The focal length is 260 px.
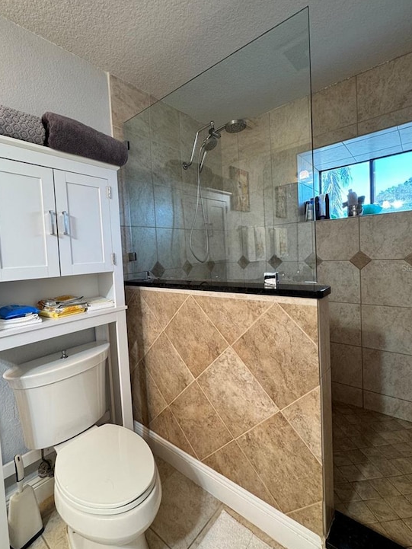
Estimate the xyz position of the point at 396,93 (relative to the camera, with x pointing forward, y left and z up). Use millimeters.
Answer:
(1663, -1206, 1155)

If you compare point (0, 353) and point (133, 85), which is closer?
point (0, 353)

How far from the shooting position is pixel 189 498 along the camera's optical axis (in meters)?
1.31

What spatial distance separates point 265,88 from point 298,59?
29cm

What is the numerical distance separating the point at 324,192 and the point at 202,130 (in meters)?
1.04

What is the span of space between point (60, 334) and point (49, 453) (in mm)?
713

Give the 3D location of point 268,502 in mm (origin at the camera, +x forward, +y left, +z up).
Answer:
(1139, -262, -968)

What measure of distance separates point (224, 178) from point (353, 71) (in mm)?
1100

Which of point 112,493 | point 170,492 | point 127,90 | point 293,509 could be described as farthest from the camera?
point 127,90

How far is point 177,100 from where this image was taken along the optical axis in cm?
179

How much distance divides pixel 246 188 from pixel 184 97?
760 millimetres

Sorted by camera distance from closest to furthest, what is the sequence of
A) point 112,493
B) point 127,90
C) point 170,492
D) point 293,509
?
point 112,493
point 293,509
point 170,492
point 127,90

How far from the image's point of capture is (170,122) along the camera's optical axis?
1853 mm

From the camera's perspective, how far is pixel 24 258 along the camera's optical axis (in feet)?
3.42

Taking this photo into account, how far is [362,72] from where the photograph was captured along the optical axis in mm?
1762

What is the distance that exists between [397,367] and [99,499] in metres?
1.85

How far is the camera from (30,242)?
3.46 feet

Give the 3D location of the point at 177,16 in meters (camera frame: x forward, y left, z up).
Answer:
(1.24, 0.14, 1.28)

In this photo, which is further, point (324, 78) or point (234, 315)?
point (324, 78)

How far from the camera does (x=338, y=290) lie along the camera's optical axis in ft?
6.41

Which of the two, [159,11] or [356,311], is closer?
[159,11]

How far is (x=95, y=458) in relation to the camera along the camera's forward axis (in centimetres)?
103

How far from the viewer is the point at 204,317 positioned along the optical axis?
1.24 metres
